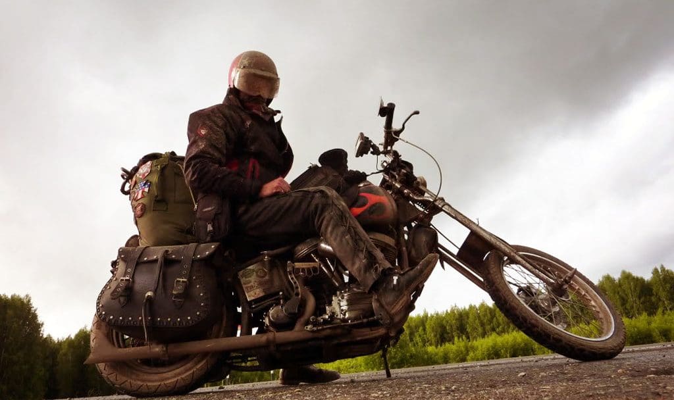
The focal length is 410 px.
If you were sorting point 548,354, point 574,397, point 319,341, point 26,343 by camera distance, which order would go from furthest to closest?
point 26,343
point 548,354
point 319,341
point 574,397

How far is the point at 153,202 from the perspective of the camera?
8.99 ft

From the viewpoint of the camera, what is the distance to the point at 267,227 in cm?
266

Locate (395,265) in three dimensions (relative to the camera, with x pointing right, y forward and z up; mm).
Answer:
(407, 2828, -457)

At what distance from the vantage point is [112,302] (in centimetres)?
252

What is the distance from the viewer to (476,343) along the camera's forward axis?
8.26 metres

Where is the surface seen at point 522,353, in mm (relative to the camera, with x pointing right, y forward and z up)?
(3422, 7453, -2828)

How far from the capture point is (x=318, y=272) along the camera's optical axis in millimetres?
2678

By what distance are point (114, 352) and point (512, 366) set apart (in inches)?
123

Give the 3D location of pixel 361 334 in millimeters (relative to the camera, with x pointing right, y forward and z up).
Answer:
(150, 2465, -819)

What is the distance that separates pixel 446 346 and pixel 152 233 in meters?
7.45

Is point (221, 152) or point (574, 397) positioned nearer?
point (574, 397)

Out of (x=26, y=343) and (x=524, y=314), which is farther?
(x=26, y=343)

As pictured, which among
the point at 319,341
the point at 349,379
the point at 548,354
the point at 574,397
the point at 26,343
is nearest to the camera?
the point at 574,397

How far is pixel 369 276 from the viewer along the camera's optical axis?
230 centimetres

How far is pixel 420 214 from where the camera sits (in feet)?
10.6

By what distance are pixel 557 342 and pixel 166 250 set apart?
2.69m

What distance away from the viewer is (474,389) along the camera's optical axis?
1636 mm

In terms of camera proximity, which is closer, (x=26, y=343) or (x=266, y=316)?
(x=266, y=316)

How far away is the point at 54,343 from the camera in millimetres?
10203

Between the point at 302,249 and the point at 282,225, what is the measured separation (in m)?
0.21

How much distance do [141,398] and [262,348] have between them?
879mm

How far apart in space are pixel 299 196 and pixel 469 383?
4.76 ft
